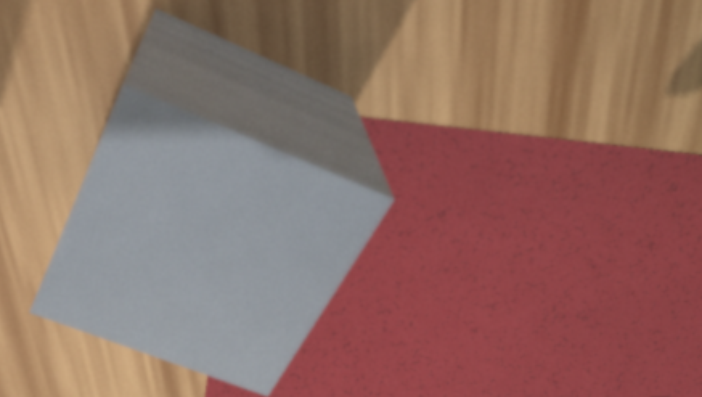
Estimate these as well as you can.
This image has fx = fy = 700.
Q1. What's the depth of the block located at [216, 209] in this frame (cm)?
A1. 8.7 centimetres

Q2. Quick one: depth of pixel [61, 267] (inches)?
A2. 3.4 inches

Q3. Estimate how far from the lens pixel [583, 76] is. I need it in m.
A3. 0.126 metres

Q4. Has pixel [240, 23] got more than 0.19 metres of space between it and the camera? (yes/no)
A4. no

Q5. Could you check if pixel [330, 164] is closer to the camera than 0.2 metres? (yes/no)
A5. yes

